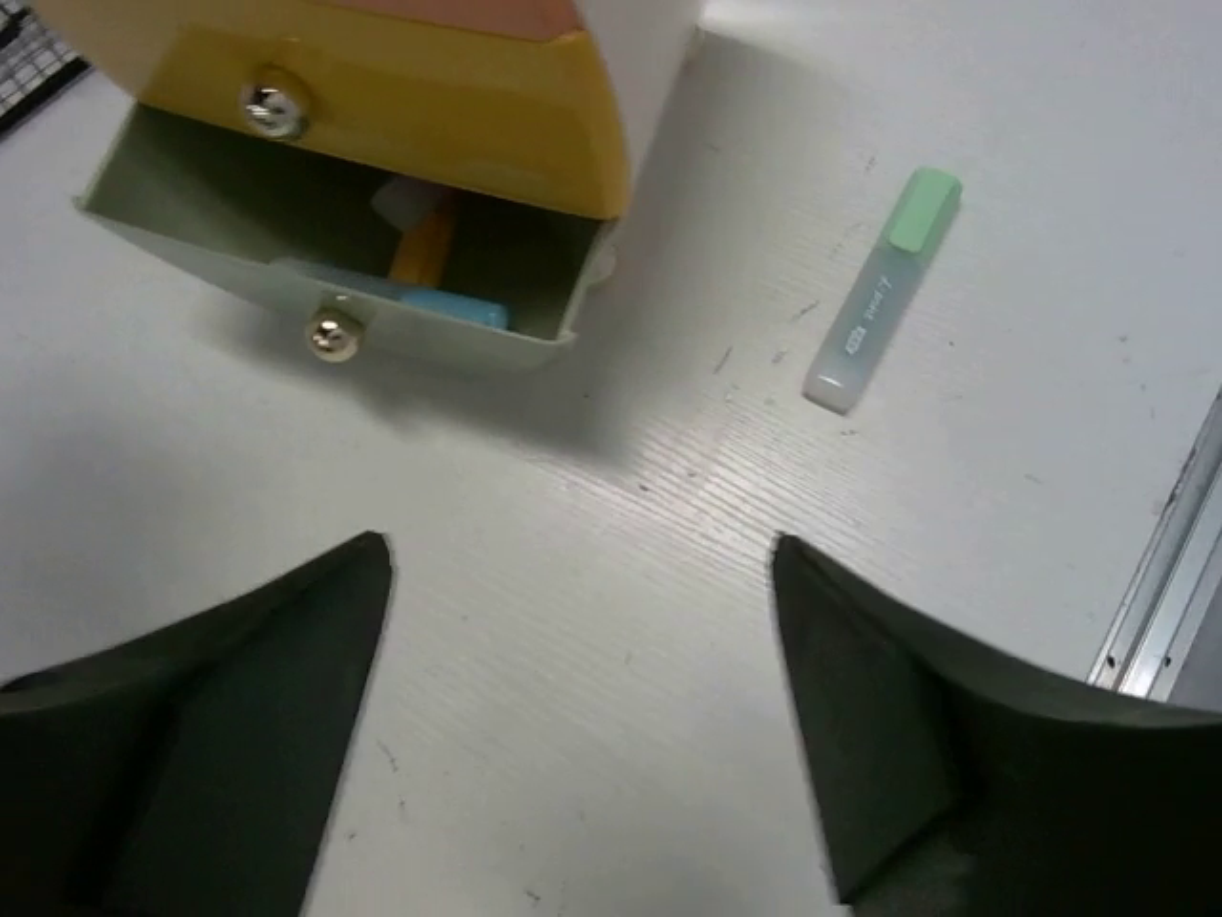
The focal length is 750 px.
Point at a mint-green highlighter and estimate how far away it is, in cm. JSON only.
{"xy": [863, 329], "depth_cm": 32.2}
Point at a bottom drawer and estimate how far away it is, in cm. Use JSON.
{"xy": [222, 201], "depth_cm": 33.3}
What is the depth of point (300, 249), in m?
0.35
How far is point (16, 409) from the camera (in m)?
0.40
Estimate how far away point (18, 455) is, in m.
0.39
